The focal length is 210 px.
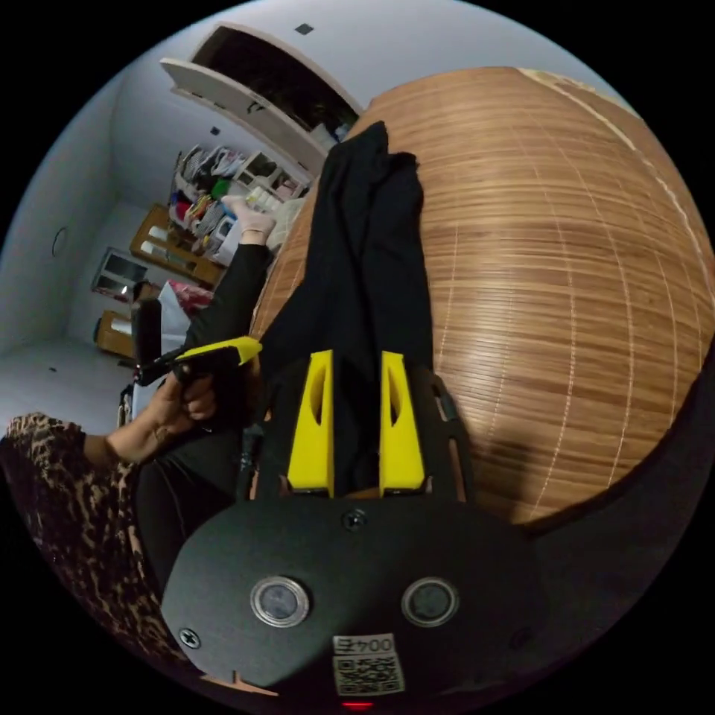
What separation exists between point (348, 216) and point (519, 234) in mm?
251

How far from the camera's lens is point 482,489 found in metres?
0.139

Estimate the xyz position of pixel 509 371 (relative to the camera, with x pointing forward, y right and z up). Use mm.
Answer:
(147, 125, -6)

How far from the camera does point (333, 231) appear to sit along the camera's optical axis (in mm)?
289

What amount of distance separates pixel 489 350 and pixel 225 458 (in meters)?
0.382

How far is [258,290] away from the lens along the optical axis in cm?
49.4

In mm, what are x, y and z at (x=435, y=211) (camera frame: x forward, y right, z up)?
(218, 98, 196)

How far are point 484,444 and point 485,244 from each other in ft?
0.640

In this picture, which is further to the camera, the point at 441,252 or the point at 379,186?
the point at 379,186

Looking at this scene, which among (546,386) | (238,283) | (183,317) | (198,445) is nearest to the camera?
(546,386)

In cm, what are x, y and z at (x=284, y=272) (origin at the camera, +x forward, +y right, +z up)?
(39.6, -15.5, 19.1)

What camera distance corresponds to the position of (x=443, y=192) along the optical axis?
0.704 ft

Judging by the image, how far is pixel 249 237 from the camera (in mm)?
566

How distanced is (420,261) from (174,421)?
0.392 metres

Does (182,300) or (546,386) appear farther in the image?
(182,300)

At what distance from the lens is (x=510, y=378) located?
14.6cm

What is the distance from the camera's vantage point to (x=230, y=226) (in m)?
1.714

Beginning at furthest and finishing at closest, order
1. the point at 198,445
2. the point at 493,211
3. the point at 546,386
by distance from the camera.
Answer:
the point at 198,445 > the point at 493,211 > the point at 546,386

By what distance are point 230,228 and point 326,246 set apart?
234.6cm

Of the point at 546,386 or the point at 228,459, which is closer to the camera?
the point at 546,386

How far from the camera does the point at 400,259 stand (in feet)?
0.738

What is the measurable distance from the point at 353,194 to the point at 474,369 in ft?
1.132

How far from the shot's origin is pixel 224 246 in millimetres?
1728
